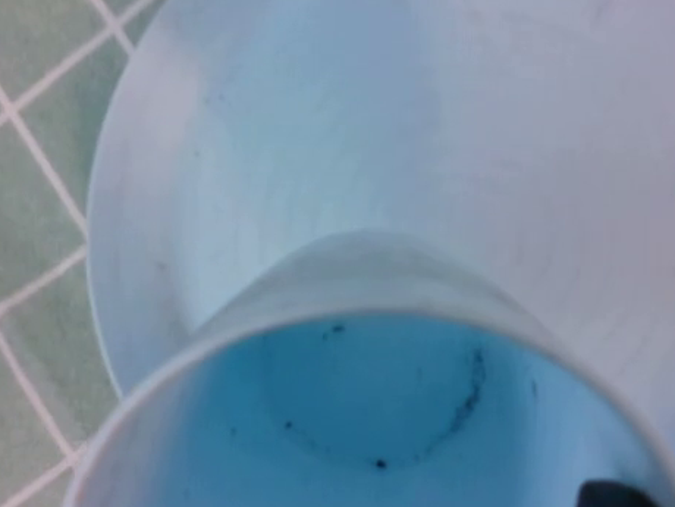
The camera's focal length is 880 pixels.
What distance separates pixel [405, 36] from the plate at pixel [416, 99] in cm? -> About 1.7 cm.
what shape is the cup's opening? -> It's round, with the near part cut off by the bottom of the frame.
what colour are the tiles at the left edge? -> green with pale lines
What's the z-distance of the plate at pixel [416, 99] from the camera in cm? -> About 24.2 cm.
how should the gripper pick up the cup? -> Grip it gently by the rim or side and keep it upright in case there's anything loose inside.
